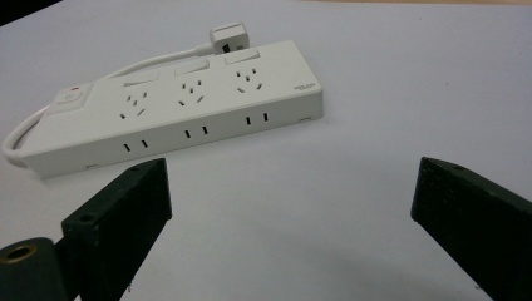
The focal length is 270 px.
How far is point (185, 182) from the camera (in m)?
0.176
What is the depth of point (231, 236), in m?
0.145
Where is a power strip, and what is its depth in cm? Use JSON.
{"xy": [164, 109], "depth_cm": 19.4}
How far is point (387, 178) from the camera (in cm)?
15.7
